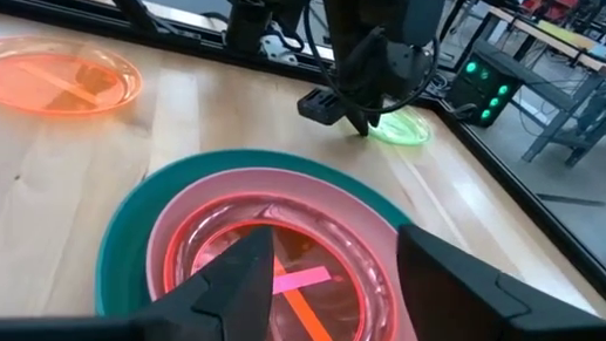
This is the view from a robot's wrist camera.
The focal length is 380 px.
Prompt: Is the pink plate at 191,226 leftward or rightward of the gripper? Return JSON.
Response: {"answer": "left"}

Prompt: Advance the TCP 9 centimetres along its approach direction: would it remain short of the pink plate at 191,226? Return JSON.
Response: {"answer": true}

